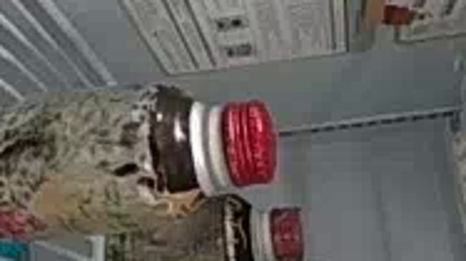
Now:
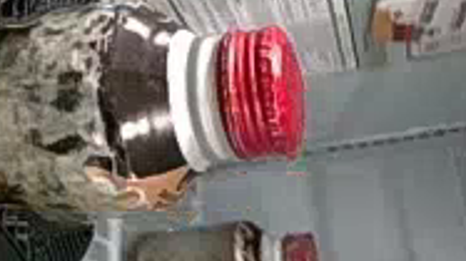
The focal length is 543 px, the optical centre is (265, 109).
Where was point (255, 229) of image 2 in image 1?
[244, 203]
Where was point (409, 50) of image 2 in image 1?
[398, 35]
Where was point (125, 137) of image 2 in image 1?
moved
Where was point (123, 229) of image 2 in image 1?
hidden
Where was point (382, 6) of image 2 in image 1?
out of view
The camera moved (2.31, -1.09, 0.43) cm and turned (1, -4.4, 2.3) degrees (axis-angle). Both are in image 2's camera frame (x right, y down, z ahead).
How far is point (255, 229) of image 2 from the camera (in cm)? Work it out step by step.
Match in image 1: (244, 203)
Lens distortion: small
With the camera's turn undone = (244, 203) rotated by (-1, 4.4, -2.3) degrees = (290, 213)
Shift in x = 290 - 255 = 35 px
Pixels from centre = 290 - 265 = 25 px
Depth = (focal length * move right - pixels from centre * move ahead) / shift = (543 * 2.31 - 25 * 0.43) / 35 = (1254.33 - 10.75) / 35 = 1243.58 / 35 = 35.5 cm
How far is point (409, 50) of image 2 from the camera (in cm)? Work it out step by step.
Match in image 1: (398, 35)
Lens distortion: small
With the camera's turn undone = (398, 35) rotated by (-1, 4.4, -2.3) degrees = (440, 37)
Shift in x = 440 - 409 = 31 px
Pixels from centre = 440 - 265 = 175 px
Depth = (focal length * move right - pixels from centre * move ahead) / shift = (543 * 2.31 - 175 * 0.43) / 31 = (1254.33 - 75.25) / 31 = 1179.08 / 31 = 38.0 cm
